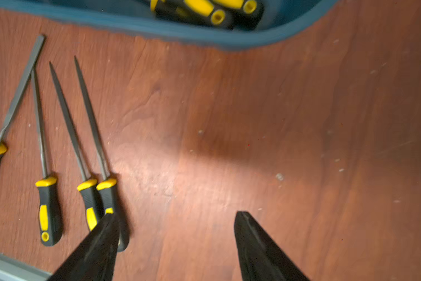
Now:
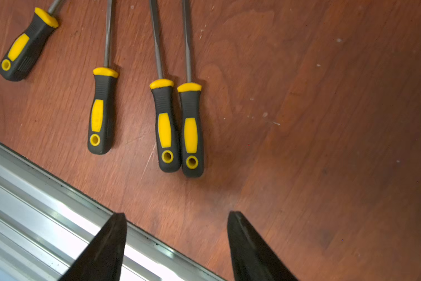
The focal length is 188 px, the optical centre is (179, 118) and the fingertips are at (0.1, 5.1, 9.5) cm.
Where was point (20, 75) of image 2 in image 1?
out of view
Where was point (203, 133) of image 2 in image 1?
[125, 213]
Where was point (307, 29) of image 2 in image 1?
[177, 127]
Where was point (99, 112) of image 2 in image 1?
[45, 215]
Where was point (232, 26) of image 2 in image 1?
[128, 132]
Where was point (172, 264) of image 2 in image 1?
out of view
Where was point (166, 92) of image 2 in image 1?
[89, 191]
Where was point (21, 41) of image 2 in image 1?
out of view
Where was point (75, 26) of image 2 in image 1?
[19, 148]
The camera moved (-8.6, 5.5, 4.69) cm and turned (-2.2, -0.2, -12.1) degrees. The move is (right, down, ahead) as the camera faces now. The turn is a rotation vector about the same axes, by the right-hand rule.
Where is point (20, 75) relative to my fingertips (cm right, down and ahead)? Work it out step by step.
In image 1: out of view, so can't triangulate
Depth ≈ 15.5 cm
Right of the camera ≈ -13.2 cm
Down from the camera ≈ -3.3 cm
From the fingertips = (right, down, depth) - fingertips = (-13.2, -3.3, 15.5) - (0.1, 5.1, 9.5) = (-13.3, -8.4, 6.0) cm
Would closing now pinch that exact spot? no
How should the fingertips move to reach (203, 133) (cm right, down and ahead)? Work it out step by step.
In image 1: (125, 213)
Lens distortion: small
With the camera's turn undone = (125, 213) rotated by (2.2, 0.2, 12.1) degrees = (109, 191)
Parallax in x = 109 - 203 = -94 px
Pixels from centre = 109 - 179 = -70 px
Depth = (focal length * move right - pixels from centre * move ahead) / parallax = (188 * (-8.6) - (-70) * 4.69) / (-94) = (-1616.8 - (-328.3)) / (-94) = -1288.5 / (-94) = 13.7 cm
Right of the camera = (x - centre x) * depth / focal length = (203 - 179) * 13.7 / 188 = 1.7 cm
Down from the camera = (y - centre y) * depth / focal length = (133 - 118) * 13.7 / 188 = 1.1 cm
From the fingertips = (right, down, depth) - fingertips = (1.7, 1.1, 13.7) - (0.1, 5.1, 9.5) = (1.6, -4.0, 4.2) cm
Would closing now pinch that exact spot? no
